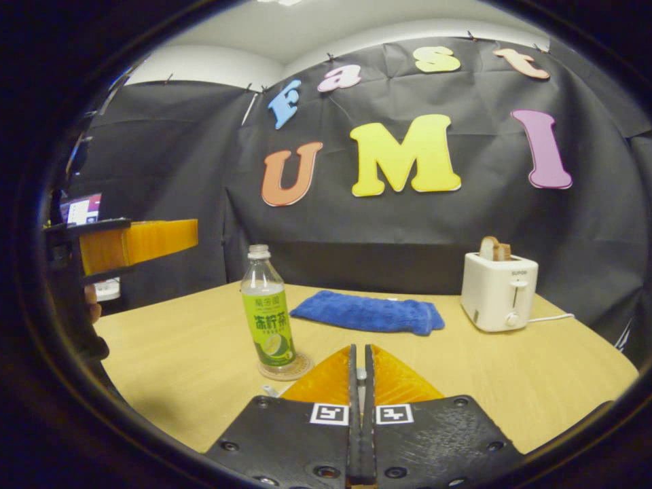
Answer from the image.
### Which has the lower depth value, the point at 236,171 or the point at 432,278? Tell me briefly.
The point at 432,278, I think.

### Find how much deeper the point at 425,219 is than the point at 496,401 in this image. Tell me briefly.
18.8 inches.

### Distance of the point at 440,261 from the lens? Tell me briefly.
Roughly 24.2 inches from the viewpoint.

